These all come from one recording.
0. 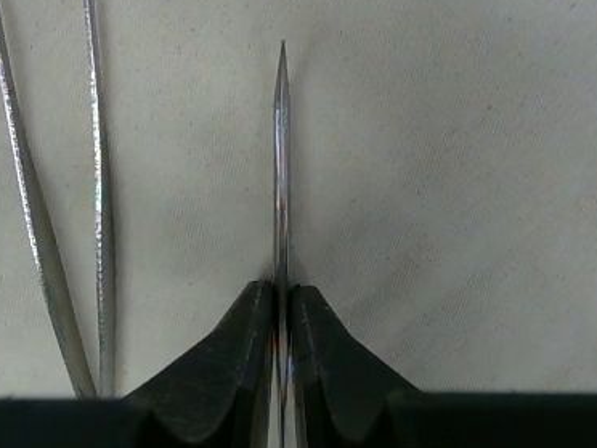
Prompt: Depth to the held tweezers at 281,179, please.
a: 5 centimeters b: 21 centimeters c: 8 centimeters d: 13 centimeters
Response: d

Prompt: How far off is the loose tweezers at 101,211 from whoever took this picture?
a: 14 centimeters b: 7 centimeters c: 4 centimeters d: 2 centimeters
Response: a

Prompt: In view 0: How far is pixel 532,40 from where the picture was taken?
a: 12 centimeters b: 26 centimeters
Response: a

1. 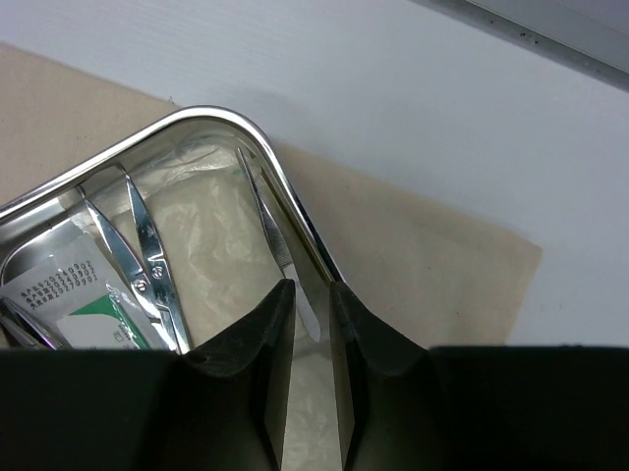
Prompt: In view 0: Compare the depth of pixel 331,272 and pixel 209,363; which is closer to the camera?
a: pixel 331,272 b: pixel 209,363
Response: b

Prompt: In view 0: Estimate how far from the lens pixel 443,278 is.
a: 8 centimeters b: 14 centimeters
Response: b

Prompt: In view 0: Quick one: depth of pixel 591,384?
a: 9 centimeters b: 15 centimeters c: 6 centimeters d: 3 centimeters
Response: b

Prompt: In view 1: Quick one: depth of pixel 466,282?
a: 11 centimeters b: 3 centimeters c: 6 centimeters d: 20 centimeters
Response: d

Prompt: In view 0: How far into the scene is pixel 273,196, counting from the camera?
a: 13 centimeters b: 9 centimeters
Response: a

